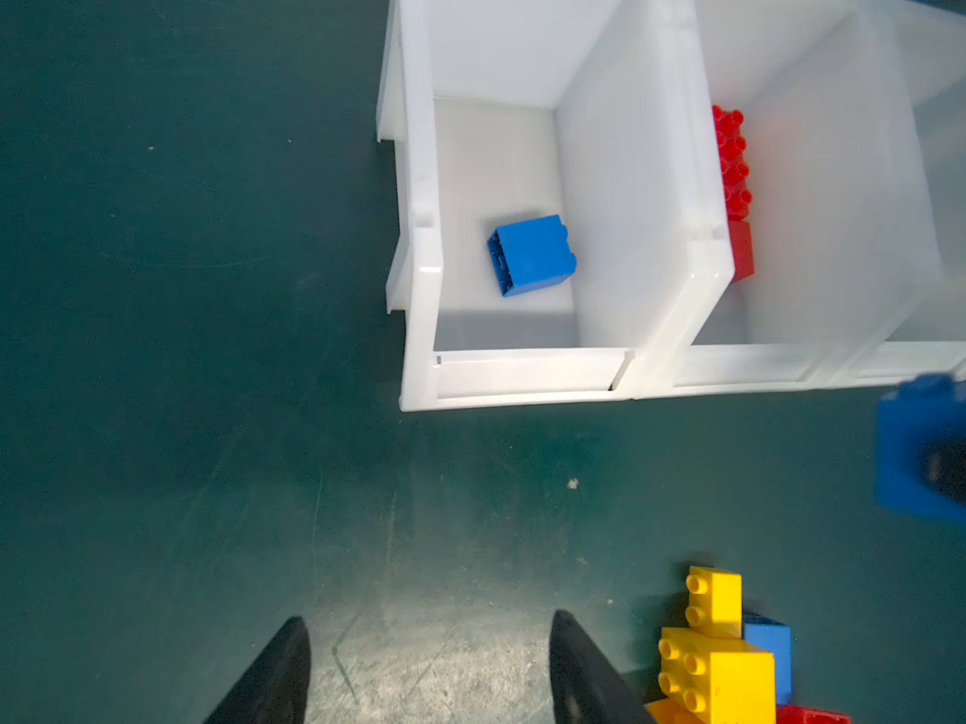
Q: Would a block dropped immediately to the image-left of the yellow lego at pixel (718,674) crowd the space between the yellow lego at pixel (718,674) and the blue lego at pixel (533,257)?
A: yes
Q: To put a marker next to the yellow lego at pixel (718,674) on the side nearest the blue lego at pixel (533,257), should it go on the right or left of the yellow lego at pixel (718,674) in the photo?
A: left
